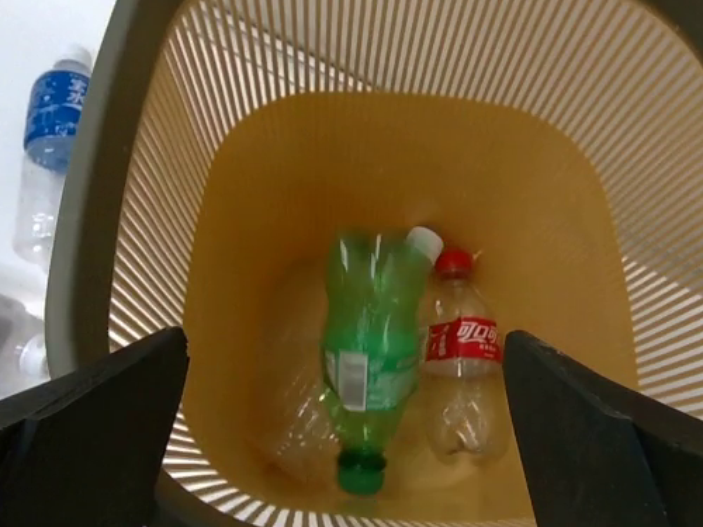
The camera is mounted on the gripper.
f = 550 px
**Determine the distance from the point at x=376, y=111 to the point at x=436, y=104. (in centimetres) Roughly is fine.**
3 centimetres.

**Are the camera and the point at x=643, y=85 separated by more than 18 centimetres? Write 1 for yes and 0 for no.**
1

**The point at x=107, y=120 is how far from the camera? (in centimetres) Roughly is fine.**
18 centimetres.

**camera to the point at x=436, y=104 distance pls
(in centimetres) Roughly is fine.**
31 centimetres.

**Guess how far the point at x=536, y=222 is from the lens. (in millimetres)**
337 millimetres.

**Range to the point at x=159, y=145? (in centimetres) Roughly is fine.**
22 centimetres.

